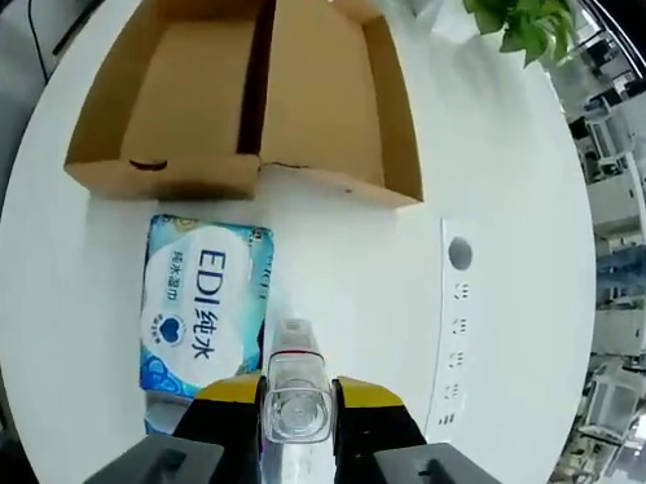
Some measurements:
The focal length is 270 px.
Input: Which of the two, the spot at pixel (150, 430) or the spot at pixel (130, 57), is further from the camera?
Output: spot at pixel (130, 57)
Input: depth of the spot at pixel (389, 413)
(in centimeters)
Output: 8
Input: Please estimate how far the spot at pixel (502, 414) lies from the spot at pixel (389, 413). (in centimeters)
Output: 42
